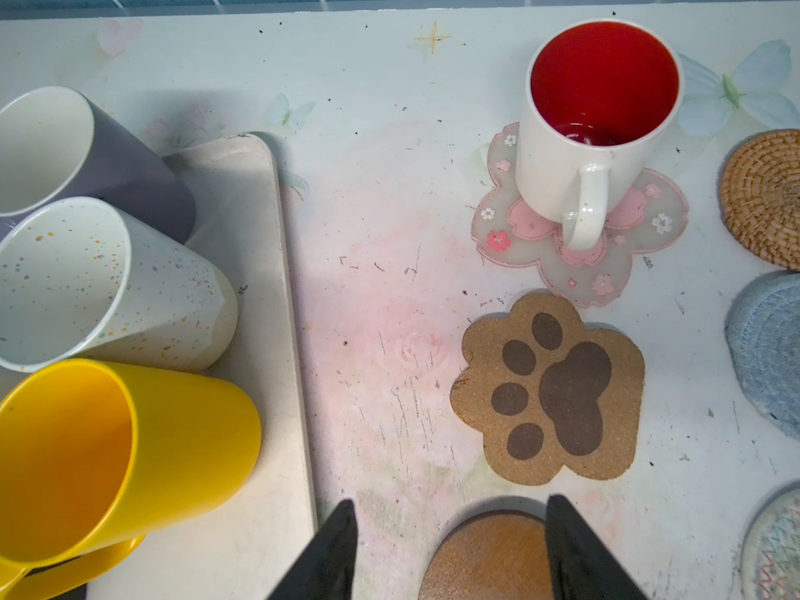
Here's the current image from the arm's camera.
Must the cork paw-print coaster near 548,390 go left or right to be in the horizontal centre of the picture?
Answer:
left
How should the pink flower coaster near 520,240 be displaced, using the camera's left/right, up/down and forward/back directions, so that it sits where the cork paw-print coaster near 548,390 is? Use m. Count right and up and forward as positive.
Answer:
(0.012, -0.101, -0.032)
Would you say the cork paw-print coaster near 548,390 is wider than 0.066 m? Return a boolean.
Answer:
true
